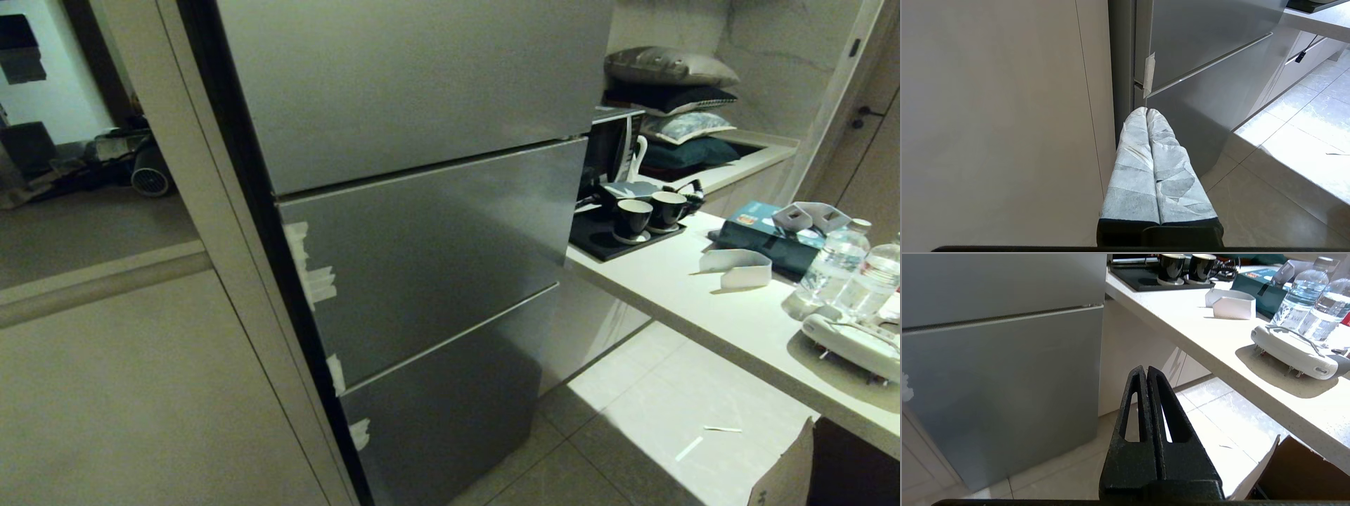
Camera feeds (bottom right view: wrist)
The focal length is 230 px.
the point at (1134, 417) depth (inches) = 55.0
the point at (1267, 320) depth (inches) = 28.7
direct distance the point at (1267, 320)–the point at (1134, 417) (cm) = 89.1
